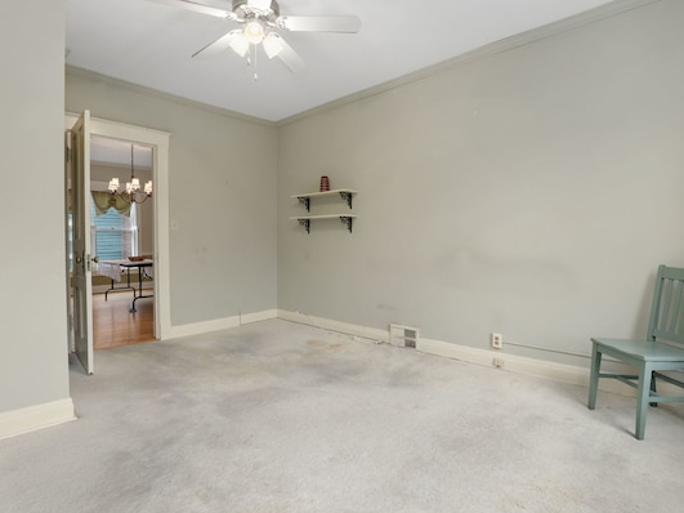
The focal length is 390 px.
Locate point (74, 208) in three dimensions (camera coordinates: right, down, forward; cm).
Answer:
(-232, -42, 335)

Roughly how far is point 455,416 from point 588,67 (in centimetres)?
255

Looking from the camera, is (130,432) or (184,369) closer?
(130,432)

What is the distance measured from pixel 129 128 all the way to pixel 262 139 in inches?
63.8

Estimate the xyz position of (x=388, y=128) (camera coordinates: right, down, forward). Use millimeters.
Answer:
(466, -1297, 3948)

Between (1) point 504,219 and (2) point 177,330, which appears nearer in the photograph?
(1) point 504,219

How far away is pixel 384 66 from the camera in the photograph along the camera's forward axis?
3.53 m

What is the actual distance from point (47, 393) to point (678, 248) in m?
3.90

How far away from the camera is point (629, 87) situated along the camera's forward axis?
103 inches

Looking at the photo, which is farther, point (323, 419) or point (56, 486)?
point (323, 419)

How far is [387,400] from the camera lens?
2605mm

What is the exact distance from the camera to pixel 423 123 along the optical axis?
144 inches

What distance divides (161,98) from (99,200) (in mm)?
4997

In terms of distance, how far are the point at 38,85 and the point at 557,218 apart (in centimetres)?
344

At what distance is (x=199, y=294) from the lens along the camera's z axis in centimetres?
447

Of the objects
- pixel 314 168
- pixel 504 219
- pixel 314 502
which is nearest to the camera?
pixel 314 502

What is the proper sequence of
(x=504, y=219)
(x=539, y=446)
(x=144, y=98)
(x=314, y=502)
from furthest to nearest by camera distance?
(x=144, y=98) → (x=504, y=219) → (x=539, y=446) → (x=314, y=502)

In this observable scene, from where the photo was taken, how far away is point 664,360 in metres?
2.09

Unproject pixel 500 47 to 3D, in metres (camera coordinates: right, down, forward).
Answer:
(1.26, -1.67, 3.12)

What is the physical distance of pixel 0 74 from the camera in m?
2.06

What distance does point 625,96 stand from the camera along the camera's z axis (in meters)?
2.62

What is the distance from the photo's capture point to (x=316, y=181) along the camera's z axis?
4.73 metres

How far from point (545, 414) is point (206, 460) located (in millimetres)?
1957
